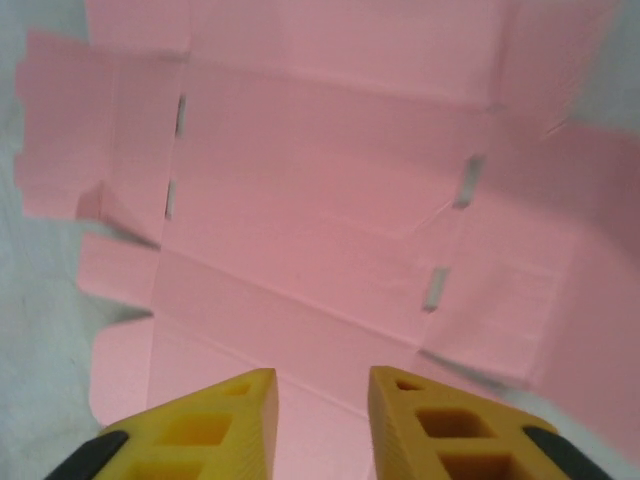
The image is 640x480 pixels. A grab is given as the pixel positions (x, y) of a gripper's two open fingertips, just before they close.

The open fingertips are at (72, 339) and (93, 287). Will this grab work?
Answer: No

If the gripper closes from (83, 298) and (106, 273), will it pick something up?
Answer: Yes

